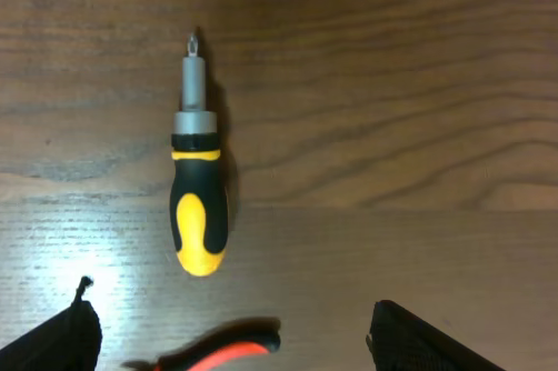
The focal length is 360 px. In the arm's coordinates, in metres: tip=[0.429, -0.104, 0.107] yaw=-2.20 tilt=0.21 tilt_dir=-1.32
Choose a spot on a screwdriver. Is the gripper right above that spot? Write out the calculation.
Screwdriver: at (197, 200)
Where the gripper would land: (209, 222)
Offset right in the picture ≈ -0.006 m
Offset up in the picture ≈ 0.012 m
Picture right, in the arm's axes = (cos(yaw), sin(yaw)) = (cos(-2.20), sin(-2.20)) = (-0.589, -0.808)
Picture up, in the arm's axes = (-sin(yaw), cos(yaw)) = (0.808, -0.589)
Move = offset right × picture right + offset up × picture up = -0.006 × (-0.589, -0.808) + 0.012 × (0.808, -0.589) = (0.013, -0.002) m
Goal = tip + move = (0.429, -0.104) + (0.013, -0.002) = (0.442, -0.106) m
Distance to move = √(0.013² + (-0.002)²) = 0.013 m
Lined up (within 0.02 m)? 0.013 < 0.02, so yes
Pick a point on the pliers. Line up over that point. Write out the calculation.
Pliers: at (233, 344)
Where the gripper would land: (209, 222)
Offset right in the picture ≈ 0.015 m
Offset up in the picture ≈ -0.090 m
Picture right, in the arm's axes = (cos(yaw), sin(yaw)) = (cos(-2.20), sin(-2.20)) = (-0.589, -0.808)
Picture up, in the arm's axes = (-sin(yaw), cos(yaw)) = (0.808, -0.589)
Move = offset right × picture right + offset up × picture up = 0.015 × (-0.589, -0.808) + (-0.090) × (0.808, -0.589) = (-0.082, 0.041) m
Goal = tip + move = (0.429, -0.104) + (-0.082, 0.041) = (0.347, -0.063) m
Distance to move = √((-0.082)² + 0.041²) = 0.092 m
Lined up already (within 0.02 m)? 0.092 ≥ 0.02, so no
